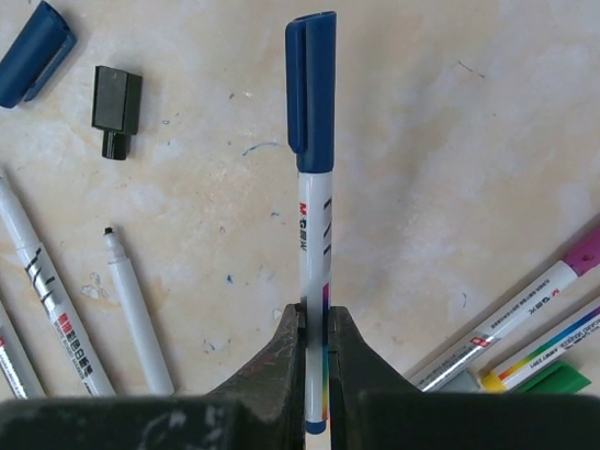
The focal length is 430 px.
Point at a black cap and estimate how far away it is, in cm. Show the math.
Location: (116, 88)
Opposite edges: (111, 158), (119, 69)
Apparent size = sqrt((119 - 111)**2 + (158 - 69)**2) = 89 px
Physical size ~ 3.3 cm
Depth = focal length * physical size / apparent size = 430 * 3.3 / 89 = 15.9 cm
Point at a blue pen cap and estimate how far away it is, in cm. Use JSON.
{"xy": [45, 41], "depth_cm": 15.5}
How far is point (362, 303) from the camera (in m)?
0.191
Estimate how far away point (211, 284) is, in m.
0.190
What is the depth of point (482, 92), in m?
0.167
